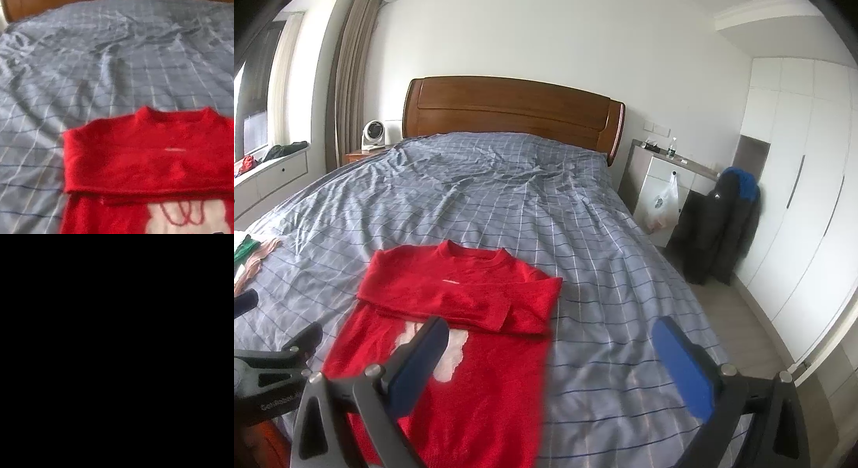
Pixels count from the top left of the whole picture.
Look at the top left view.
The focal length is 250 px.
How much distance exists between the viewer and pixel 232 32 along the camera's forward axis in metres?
1.225

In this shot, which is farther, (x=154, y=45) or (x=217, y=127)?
(x=154, y=45)

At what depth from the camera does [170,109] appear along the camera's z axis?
560 mm

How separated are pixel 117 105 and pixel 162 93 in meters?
0.126

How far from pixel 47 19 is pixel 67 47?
65.9cm

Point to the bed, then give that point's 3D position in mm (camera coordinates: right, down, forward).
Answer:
(28, 105), at (-221, -35, 608)

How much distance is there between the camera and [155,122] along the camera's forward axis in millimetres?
508

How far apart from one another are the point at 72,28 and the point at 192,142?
3.661 ft

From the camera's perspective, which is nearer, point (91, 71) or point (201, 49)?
point (91, 71)

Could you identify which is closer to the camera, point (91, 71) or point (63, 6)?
point (91, 71)

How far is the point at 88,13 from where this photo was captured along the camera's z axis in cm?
145.6

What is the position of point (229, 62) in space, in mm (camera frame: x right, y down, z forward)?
(405, -210, 837)

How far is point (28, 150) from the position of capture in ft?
1.501

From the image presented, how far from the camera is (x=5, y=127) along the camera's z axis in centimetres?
53.2

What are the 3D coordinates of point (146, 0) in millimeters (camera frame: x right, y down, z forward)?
(192, -731, 1447)

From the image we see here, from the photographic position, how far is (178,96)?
610 millimetres

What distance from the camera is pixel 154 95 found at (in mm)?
620

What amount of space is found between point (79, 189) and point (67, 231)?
0.209 feet
